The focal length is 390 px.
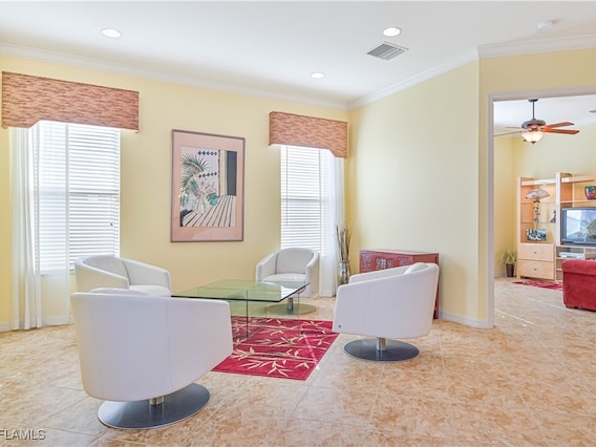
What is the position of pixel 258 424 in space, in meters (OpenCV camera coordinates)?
(-0.22, 1.15, 2.26)

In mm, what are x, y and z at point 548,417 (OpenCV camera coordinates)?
(1480, 1144, 2295)

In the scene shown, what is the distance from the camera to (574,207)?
7456mm

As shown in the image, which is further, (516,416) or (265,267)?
(265,267)

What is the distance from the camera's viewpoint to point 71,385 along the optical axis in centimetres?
285

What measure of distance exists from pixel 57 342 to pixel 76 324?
212 cm

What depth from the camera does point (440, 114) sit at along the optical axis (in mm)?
4709

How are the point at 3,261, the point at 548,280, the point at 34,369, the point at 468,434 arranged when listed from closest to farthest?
the point at 468,434 < the point at 34,369 < the point at 3,261 < the point at 548,280

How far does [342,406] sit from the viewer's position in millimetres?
2466

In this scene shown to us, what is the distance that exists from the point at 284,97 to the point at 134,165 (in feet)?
7.60

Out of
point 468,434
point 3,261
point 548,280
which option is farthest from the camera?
point 548,280

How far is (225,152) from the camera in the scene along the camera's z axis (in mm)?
5365

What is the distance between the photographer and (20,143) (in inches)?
168

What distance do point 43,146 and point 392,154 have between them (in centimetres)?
424

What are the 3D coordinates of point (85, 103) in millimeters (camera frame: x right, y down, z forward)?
(-2394, -1356, 4524)

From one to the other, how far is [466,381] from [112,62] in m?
4.90

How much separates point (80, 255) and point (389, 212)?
12.8 ft

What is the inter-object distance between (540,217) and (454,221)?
4.92 metres

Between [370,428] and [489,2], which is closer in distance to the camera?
[370,428]

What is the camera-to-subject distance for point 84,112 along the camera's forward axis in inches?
178

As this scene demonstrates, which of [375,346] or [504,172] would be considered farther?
[504,172]

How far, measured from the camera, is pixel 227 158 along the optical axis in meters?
5.38

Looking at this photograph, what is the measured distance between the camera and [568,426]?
2188mm
